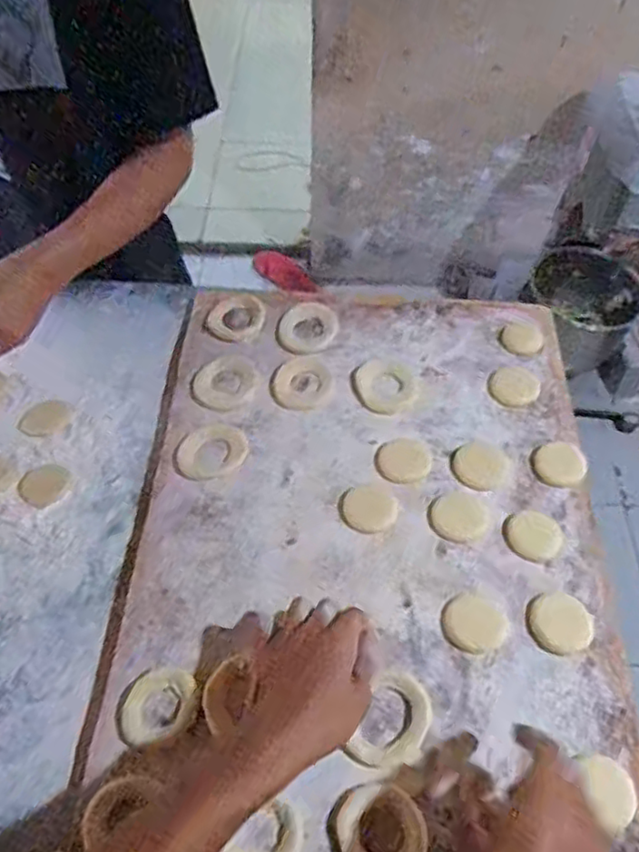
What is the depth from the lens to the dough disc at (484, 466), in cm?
62.2
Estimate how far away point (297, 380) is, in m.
0.68
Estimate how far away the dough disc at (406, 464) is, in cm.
62.6
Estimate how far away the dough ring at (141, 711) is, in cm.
49.5
